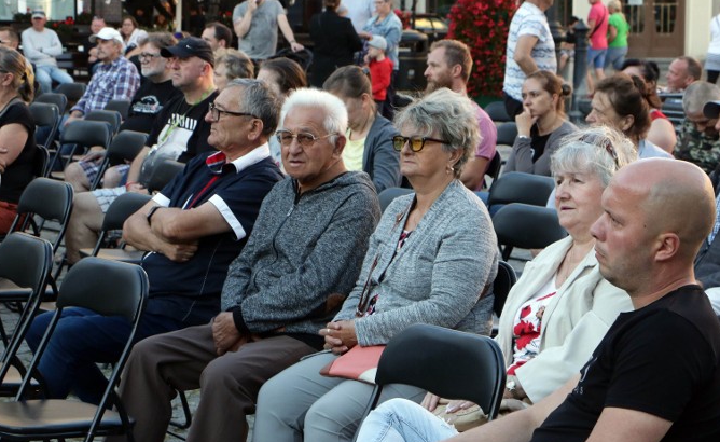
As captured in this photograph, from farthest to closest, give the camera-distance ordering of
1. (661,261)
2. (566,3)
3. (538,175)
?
(566,3) → (538,175) → (661,261)

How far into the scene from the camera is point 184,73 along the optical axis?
7834 mm

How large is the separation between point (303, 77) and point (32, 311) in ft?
10.1

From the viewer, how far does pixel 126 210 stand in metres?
6.28

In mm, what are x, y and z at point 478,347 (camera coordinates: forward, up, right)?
(3587, -361, 337)

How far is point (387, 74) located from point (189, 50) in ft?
19.7

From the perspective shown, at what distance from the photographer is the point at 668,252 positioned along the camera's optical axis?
9.65 feet

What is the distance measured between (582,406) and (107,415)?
186 cm

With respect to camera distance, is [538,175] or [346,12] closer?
[538,175]

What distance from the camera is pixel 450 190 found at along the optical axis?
14.9 feet

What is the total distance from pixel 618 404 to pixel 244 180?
9.16ft

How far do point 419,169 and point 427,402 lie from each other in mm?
919

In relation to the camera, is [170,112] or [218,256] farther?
[170,112]

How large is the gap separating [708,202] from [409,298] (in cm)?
166

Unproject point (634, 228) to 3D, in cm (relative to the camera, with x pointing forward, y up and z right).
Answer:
(295, -2, 64)

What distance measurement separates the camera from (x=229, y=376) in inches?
175

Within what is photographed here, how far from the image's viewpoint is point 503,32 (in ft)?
56.5

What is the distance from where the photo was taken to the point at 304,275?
4715mm

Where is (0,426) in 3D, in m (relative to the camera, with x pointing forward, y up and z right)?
(3.99, -0.65, -1.15)

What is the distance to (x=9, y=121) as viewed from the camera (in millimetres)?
7773

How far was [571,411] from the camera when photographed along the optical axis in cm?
306

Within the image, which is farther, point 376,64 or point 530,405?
point 376,64

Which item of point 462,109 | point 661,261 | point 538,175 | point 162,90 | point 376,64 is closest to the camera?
point 661,261
